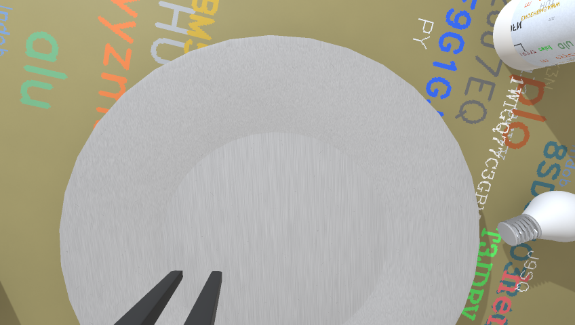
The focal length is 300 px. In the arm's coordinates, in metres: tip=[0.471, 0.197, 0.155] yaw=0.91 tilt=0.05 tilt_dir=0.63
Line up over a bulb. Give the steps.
Bulb: pixel (542, 220)
Going straight down, the gripper lands at: (223, 220)
Error right in the picture ≈ 0.205 m
Error up in the picture ≈ 0.007 m
Picture right, in the arm's axes = (cos(yaw), sin(yaw)) = (cos(0.91), sin(0.91)) = (0.614, 0.790)
Picture up, in the arm's axes = (-sin(yaw), cos(yaw)) = (-0.790, 0.614)
Move = error right × picture right + error up × picture up = 0.205 × (0.614, 0.790) + 0.007 × (-0.790, 0.614) = (0.120, 0.166) m
Target = tip + move = (0.471, 0.197) + (0.120, 0.166) = (0.591, 0.363) m
Length of the move = √(0.120² + 0.166²) = 0.205 m
Lined up to begin with (within 0.02 m)? 0.205 ≥ 0.02, so no
